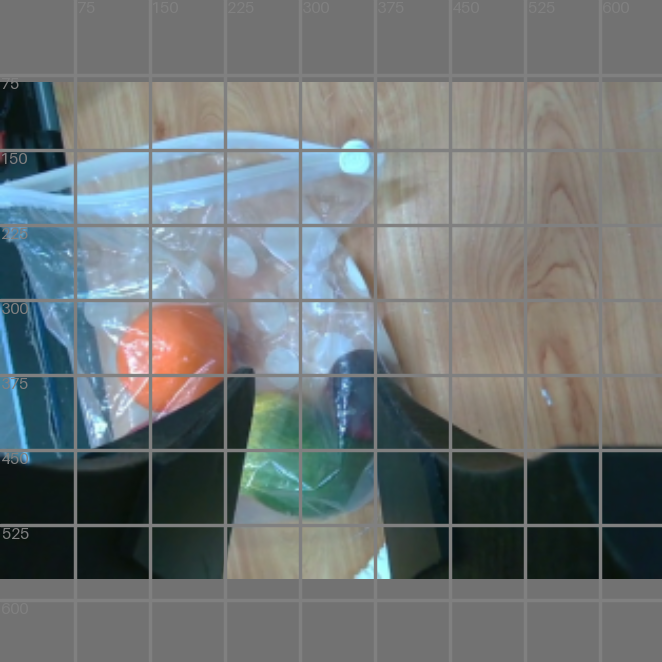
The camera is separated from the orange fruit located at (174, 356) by 25.2 centimeters.
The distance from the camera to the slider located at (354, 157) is 20.3 centimeters.
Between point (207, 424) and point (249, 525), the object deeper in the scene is point (249, 525).
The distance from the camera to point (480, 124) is 22.2 centimeters.
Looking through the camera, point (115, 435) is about 36.3 centimeters away.
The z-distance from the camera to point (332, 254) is 26.3 centimeters.
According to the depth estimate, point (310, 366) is 27.6 centimeters from the camera.
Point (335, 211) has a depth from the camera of 26.0 centimeters.
